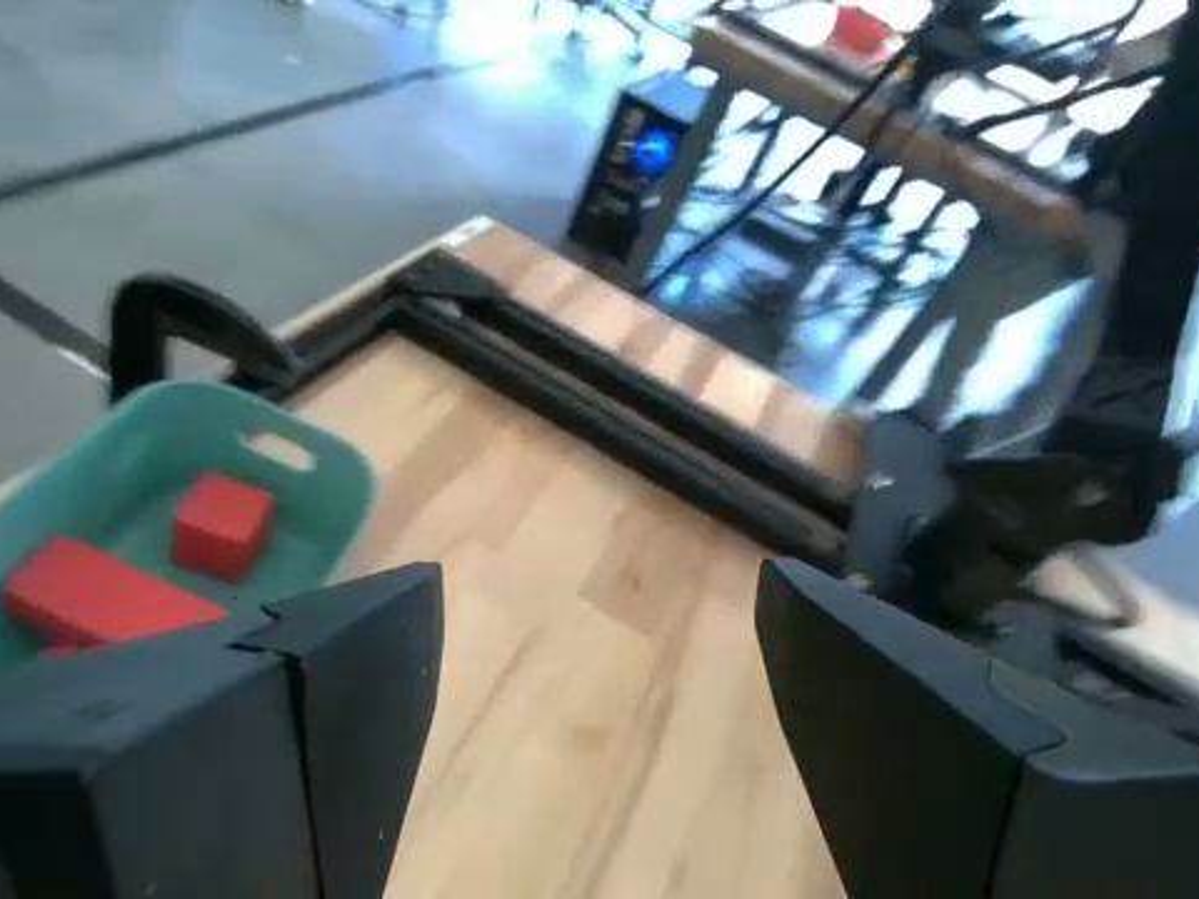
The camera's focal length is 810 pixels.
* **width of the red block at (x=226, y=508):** 4 centimetres.
